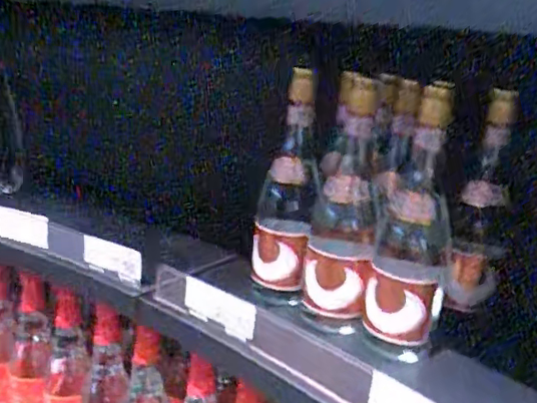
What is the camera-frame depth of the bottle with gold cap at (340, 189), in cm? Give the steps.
Opposite edges: (368, 76), (325, 330)
Physical size across the view ≈ 25.8 cm
Size in pixels = √((368 - 325)² + (330 - 76)²) = 258 px
Focal length ≈ 560 px
Depth = focal length × physical size / size in pixels = 560 × 25.8 / 258 = 56.0 cm
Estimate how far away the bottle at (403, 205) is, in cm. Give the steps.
Opposite edges: (434, 82), (398, 359)
Physical size across the view ≈ 26.4 cm
Size in pixels = √((434 - 398)² + (359 - 82)²) = 279 px
Depth = focal length × physical size / size in pixels = 560 × 26.4 / 279 = 53.0 cm
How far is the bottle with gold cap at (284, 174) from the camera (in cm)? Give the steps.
Opposite edges: (308, 68), (270, 303)
Physical size across the view ≈ 25.7 cm
Size in pixels = √((308 - 270)² + (303 - 68)²) = 238 px
Depth = focal length × physical size / size in pixels = 560 × 25.7 / 238 = 60.5 cm
